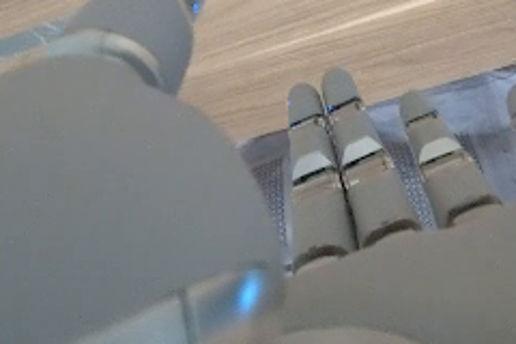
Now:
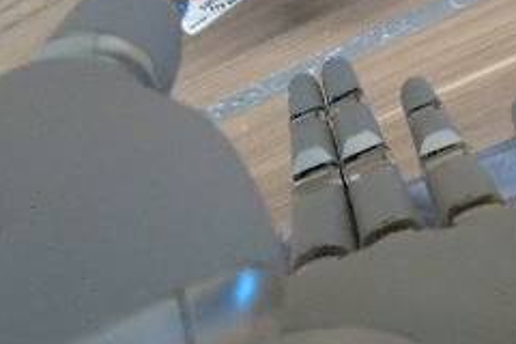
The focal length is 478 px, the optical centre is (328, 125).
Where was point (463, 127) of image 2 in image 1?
[404, 60]
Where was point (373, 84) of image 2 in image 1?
out of view
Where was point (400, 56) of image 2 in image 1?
out of view
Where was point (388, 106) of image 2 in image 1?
[328, 21]
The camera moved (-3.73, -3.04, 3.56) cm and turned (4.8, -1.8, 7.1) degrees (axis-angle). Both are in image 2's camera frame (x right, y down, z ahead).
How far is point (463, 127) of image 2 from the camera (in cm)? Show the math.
Same point in image 1: (404, 60)
Lens distortion: small
Without the rotation = (404, 60) rotated by (-4.8, 1.8, -7.1) degrees = (413, 90)
Parallax in x = 413 − 463 = -50 px
Pixels from centre = 413 − 328 = 85 px
Depth = (focal length × move right − pixels from centre × move ahead) ÷ parallax = (478 × (-3.73) − 85 × 3.56) ÷ (-50) = (-1782.94 − 302.6) ÷ (-50) = -2085.54 ÷ (-50) = 41.7 cm
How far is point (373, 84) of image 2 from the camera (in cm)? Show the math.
Same point in image 1: out of view, so can't triangulate
Estimated depth ≈ 30.5 cm
